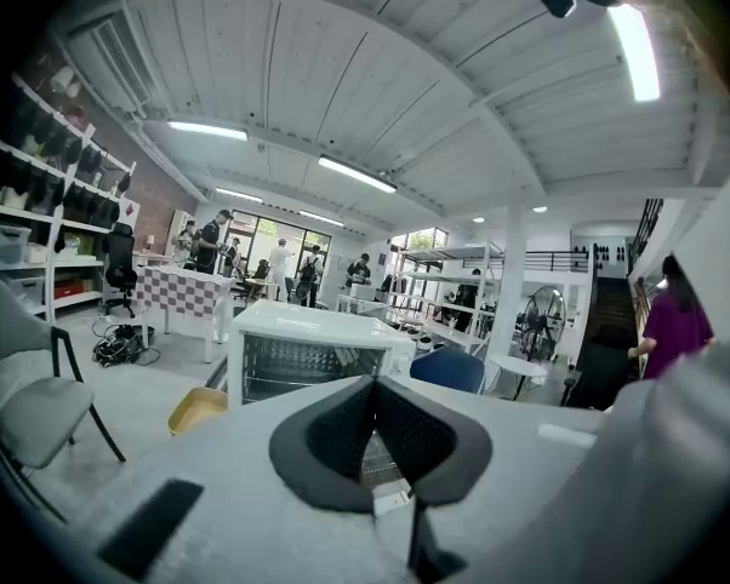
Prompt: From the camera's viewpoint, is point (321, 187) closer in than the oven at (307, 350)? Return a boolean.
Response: False

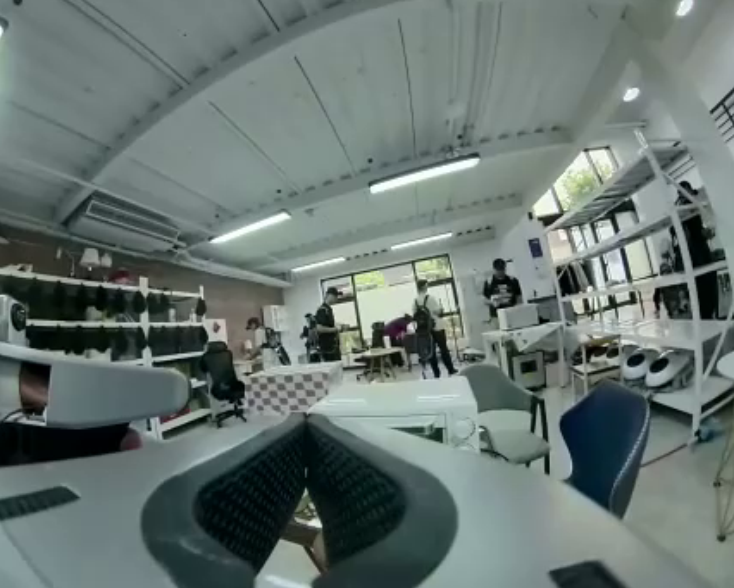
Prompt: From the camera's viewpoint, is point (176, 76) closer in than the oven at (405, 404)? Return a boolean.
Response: False

